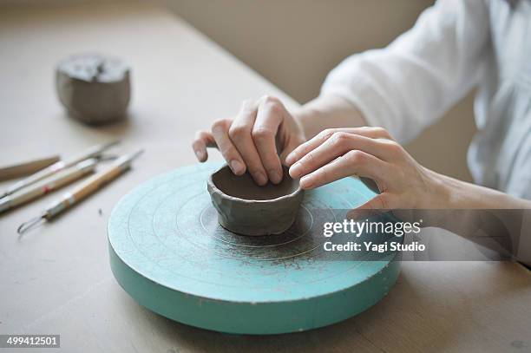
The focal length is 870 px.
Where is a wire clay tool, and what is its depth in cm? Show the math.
Location: (82, 190)
Endpoints: (18, 232), (143, 151)
Span in the image = sqrt((143 - 18)^2 + (232 - 151)^2) = 149 px
Actual span ≈ 14.3 cm
Distance from the camera = focal length * actual span / span in the image = 870 * 14.3 / 149 = 83.5 cm
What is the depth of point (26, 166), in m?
0.873
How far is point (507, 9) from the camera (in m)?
0.972
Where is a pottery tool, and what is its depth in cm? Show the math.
Location: (238, 264)
Endpoints: (110, 238), (391, 285)
Span in the image = sqrt((391 - 110)^2 + (285 - 238)^2) = 285 px
Actual span ≈ 21.9 cm
Distance from the camera = focal length * actual span / span in the image = 870 * 21.9 / 285 = 66.9 cm
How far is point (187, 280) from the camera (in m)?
0.650
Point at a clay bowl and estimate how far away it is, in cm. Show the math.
Location: (254, 203)
Endpoints: (210, 194), (297, 211)
Span in the image = sqrt((297 - 210)^2 + (211 - 194)^2) = 89 px
Actual span ≈ 7.2 cm
Distance from the camera = focal length * actual span / span in the image = 870 * 7.2 / 89 = 70.4 cm
